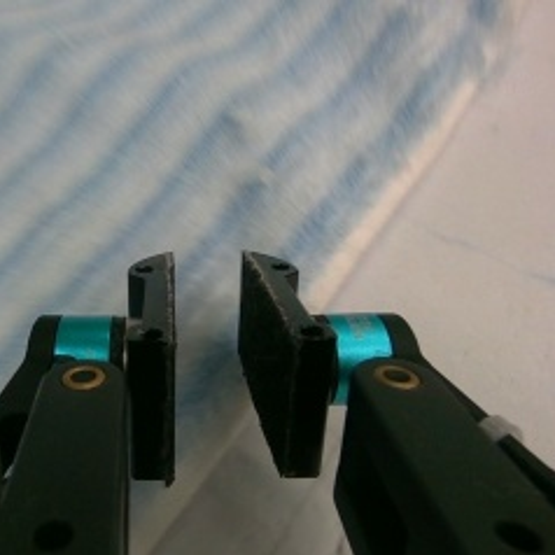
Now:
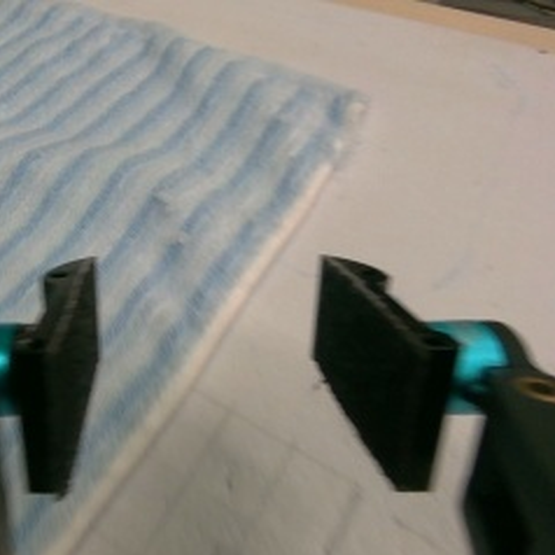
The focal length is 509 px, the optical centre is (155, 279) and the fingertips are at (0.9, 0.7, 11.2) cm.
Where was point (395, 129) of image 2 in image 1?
out of view
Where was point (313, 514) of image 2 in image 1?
out of view
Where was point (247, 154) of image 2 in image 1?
[355, 62]
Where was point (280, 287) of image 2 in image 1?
[404, 252]
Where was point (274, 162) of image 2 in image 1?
[395, 73]
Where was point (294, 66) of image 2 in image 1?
out of view
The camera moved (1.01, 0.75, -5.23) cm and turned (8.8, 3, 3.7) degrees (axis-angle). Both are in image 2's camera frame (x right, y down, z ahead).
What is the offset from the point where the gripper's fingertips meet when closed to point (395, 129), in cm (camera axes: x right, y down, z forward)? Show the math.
Same point in image 1: out of view, so can't triangulate
Estimated depth: about 22.8 cm
Right of the camera = (x - centre x) * depth / focal length = (395 - 155) * 22.8 / 509 = 10.8 cm
Down from the camera = (y - centre y) * depth / focal length = (129 - 279) * 22.8 / 509 = -6.7 cm
From the fingertips = (right, down, depth) - fingertips = (10.8, -6.7, 22.8) - (0.9, 0.7, 11.2) = (9.9, -7.4, 11.6) cm
Between the fingers? no
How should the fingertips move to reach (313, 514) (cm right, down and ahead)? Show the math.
Same point in image 1: out of view, so can't triangulate
Estimated depth: about 13.1 cm
Right of the camera = (x - centre x) * depth / focal length = (313 - 155) * 13.1 / 509 = 4.1 cm
Down from the camera = (y - centre y) * depth / focal length = (514 - 279) * 13.1 / 509 = 6.0 cm
From the fingertips = (right, down, depth) - fingertips = (4.1, 6.0, 13.1) - (0.9, 0.7, 11.2) = (3.2, 5.3, 1.9) cm
Between the fingers? no
